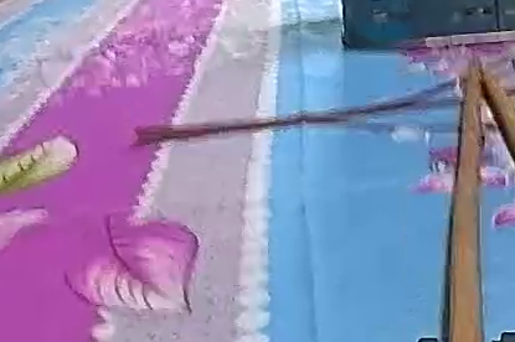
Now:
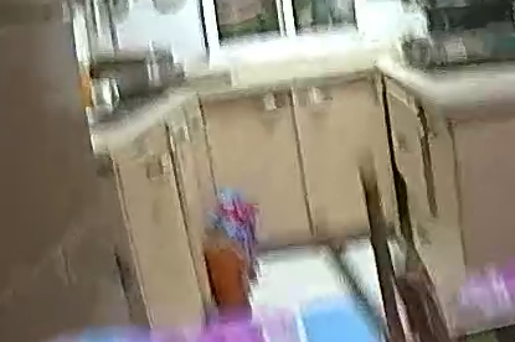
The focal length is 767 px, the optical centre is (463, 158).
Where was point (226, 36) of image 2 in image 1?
out of view
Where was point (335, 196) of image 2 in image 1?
out of view
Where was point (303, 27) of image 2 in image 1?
out of view
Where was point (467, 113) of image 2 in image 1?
out of view
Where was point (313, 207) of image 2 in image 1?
hidden
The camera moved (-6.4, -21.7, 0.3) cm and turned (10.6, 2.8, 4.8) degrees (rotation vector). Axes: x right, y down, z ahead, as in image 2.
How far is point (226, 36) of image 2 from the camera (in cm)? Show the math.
In image 1: out of view, so can't triangulate
Depth: about 358.1 cm
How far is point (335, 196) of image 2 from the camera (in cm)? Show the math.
In image 1: out of view, so can't triangulate
Depth: about 328.4 cm
